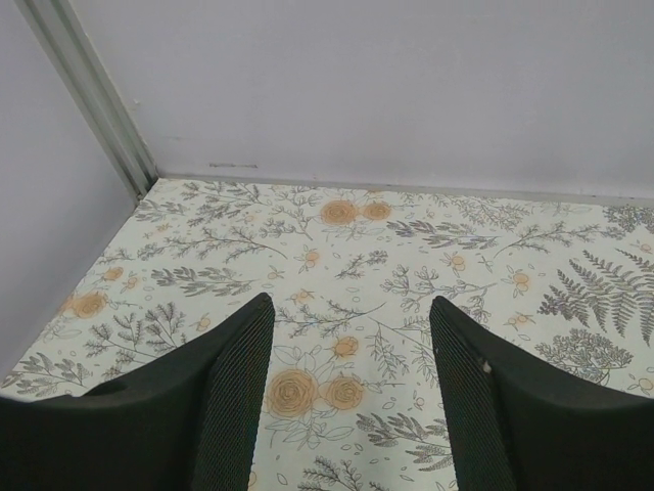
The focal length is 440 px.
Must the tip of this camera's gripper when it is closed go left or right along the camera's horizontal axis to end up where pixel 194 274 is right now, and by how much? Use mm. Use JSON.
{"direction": "left", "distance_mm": 136}

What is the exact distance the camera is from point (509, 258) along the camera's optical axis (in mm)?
394

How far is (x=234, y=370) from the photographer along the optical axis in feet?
0.343

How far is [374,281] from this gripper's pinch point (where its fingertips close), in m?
0.251

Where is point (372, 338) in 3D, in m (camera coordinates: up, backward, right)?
(-0.076, -0.358, 0.038)

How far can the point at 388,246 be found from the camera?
0.426m

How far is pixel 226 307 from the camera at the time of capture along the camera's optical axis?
40.1cm

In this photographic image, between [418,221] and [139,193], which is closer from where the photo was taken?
[418,221]

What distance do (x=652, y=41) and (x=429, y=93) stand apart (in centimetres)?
18.5

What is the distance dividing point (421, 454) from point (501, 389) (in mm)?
244

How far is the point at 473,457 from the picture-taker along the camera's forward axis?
9.6 cm

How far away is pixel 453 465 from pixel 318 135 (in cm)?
34.8

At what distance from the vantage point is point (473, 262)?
0.398 meters

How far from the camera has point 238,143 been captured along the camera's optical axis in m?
0.523

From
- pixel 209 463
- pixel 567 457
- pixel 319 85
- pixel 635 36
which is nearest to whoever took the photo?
pixel 567 457

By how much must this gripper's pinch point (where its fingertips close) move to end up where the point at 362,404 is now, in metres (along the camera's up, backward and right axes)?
(-0.097, -0.172, 0.017)

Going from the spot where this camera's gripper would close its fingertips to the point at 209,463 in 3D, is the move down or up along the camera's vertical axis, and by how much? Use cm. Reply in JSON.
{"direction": "down", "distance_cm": 2.3}

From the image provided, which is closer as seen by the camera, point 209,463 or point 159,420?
point 159,420

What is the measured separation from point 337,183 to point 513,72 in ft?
0.735

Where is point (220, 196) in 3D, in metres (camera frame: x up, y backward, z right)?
(0.055, -0.513, -0.121)

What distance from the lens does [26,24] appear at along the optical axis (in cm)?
42.4

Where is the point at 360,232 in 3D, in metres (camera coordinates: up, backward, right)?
(0.013, -0.444, 0.035)

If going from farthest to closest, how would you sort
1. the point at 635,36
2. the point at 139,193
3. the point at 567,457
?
the point at 139,193 > the point at 635,36 > the point at 567,457

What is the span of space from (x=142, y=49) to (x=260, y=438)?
1.285ft

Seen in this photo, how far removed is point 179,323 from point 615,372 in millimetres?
355

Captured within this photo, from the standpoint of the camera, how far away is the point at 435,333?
0.140 metres
